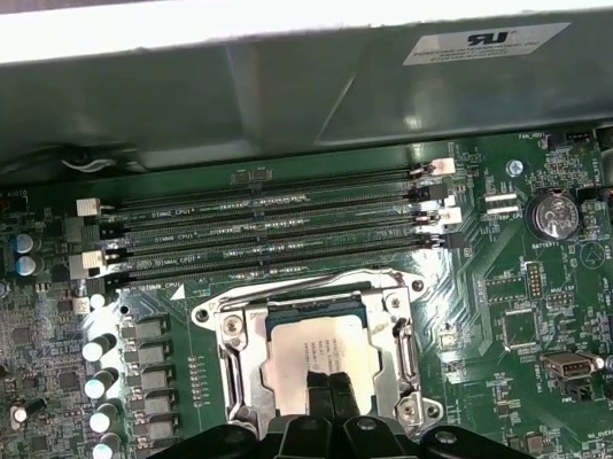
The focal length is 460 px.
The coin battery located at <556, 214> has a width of 2.4 centimeters.
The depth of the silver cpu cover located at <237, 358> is 18.8 centimeters.
